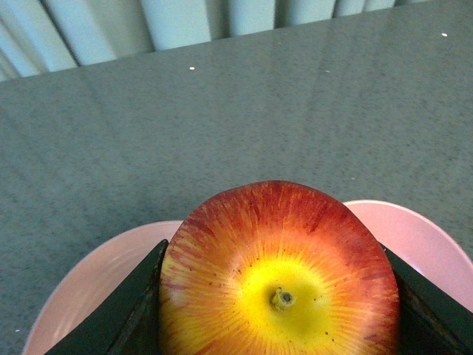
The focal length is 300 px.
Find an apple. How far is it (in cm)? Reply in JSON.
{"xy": [273, 270], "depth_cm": 7.5}
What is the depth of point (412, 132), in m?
0.362
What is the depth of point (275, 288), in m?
0.074
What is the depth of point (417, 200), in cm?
30.7
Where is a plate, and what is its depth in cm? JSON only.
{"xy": [87, 293], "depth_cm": 24.0}
